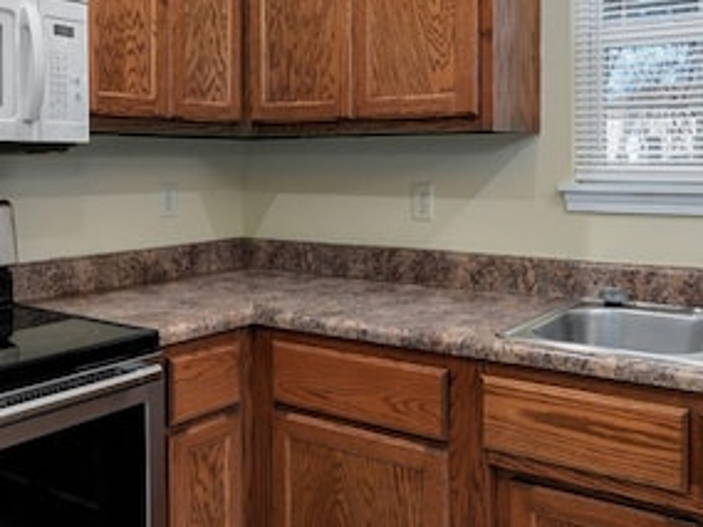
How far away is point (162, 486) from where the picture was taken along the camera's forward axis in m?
2.02

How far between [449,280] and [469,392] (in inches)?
28.3

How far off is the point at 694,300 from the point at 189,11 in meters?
1.65

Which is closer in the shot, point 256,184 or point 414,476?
point 414,476

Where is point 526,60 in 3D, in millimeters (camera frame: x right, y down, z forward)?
(508, -592, 2334)

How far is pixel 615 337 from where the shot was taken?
7.33 feet

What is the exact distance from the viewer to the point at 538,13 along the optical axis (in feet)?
7.78

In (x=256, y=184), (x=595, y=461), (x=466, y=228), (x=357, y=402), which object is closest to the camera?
(x=595, y=461)

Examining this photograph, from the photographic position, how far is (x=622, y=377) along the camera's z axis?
5.61ft

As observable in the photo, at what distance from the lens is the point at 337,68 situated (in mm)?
2413

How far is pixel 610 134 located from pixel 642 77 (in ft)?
0.60

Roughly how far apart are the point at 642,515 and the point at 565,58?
127 cm

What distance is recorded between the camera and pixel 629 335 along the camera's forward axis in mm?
2225

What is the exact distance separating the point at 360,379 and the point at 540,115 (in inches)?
37.9

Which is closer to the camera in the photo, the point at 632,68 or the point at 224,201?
the point at 632,68

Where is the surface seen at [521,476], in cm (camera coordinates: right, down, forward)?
(38, 47, 191)

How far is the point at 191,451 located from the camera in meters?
2.15

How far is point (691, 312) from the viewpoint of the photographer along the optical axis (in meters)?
2.14

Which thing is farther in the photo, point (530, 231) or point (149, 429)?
point (530, 231)

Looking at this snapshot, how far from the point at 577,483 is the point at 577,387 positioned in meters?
0.21

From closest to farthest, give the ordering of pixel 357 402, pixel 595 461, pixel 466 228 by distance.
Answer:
pixel 595 461
pixel 357 402
pixel 466 228

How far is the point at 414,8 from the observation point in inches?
88.6

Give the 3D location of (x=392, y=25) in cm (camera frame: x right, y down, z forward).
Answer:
(12, -68, 229)
